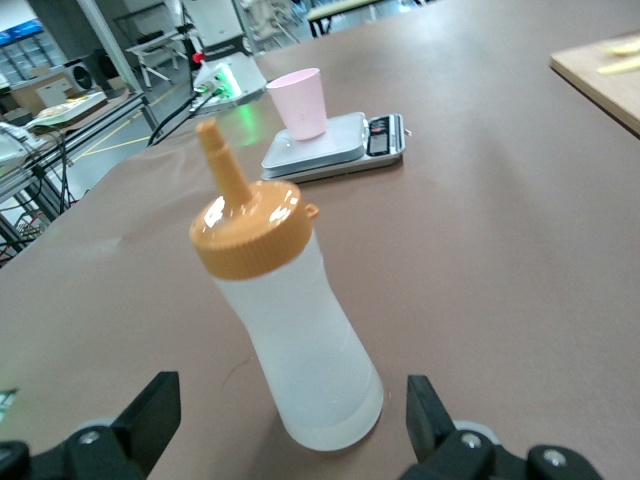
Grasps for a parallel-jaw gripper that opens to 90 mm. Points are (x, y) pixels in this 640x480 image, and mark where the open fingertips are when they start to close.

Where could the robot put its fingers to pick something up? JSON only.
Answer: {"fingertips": [[186, 220], [267, 162]]}

